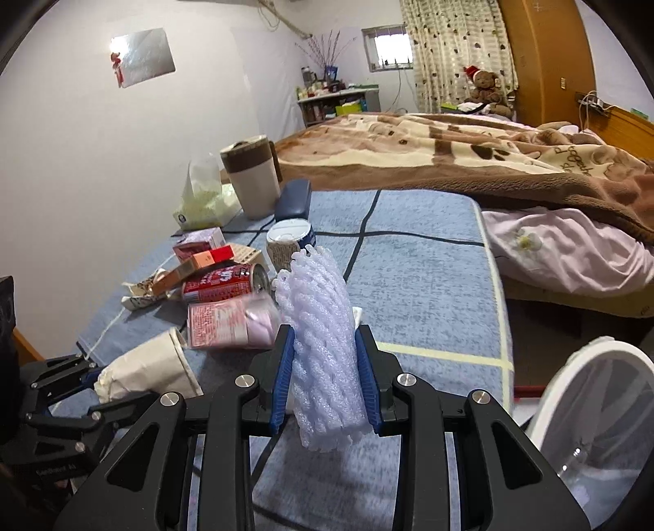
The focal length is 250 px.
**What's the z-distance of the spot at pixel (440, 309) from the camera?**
about 20.2 cm

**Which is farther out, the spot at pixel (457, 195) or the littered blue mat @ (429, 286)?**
the spot at pixel (457, 195)

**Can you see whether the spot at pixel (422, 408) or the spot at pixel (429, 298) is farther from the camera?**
the spot at pixel (429, 298)

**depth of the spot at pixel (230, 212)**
about 44.5 cm

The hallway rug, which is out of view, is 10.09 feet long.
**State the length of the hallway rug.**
10.09 feet

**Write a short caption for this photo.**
Gripper holding foam netting in a bedroom

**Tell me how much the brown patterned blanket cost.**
Can't tell from the photo

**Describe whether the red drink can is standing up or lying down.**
The red can is lying on its side.

